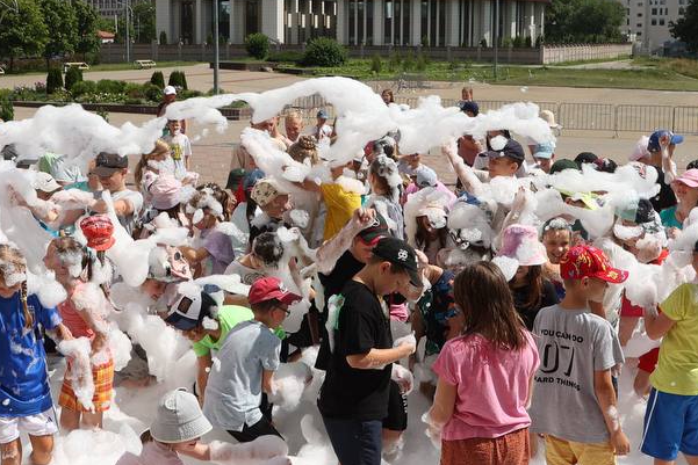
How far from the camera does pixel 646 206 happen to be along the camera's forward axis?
660 centimetres

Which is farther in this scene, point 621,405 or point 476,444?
point 621,405

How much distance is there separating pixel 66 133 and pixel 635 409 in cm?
425

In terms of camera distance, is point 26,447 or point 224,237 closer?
point 26,447

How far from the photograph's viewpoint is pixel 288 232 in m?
6.61

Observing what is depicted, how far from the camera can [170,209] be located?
815 centimetres

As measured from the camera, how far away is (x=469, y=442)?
4.14m

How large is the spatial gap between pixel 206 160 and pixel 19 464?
1500cm

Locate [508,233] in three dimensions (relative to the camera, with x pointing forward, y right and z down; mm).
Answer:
(5895, 925, 3)

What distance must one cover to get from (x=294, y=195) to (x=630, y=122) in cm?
2467

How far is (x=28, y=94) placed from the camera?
34.7 meters

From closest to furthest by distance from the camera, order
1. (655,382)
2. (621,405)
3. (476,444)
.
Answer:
(476,444) < (655,382) < (621,405)

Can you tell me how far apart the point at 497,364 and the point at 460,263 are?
7.32ft

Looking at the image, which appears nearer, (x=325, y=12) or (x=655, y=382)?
(x=655, y=382)

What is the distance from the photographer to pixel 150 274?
644 cm

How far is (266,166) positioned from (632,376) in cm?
282

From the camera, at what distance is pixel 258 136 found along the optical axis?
7607 mm

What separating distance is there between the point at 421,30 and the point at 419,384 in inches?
2619

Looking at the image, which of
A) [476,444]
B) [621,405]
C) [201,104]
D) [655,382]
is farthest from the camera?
[201,104]

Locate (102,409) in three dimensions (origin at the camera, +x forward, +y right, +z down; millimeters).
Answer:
(6030, -1472, 1058)

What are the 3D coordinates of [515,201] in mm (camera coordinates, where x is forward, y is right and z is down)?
(6409, 1051, -202)

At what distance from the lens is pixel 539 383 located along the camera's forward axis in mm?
4651

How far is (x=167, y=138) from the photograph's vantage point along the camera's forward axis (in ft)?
29.0
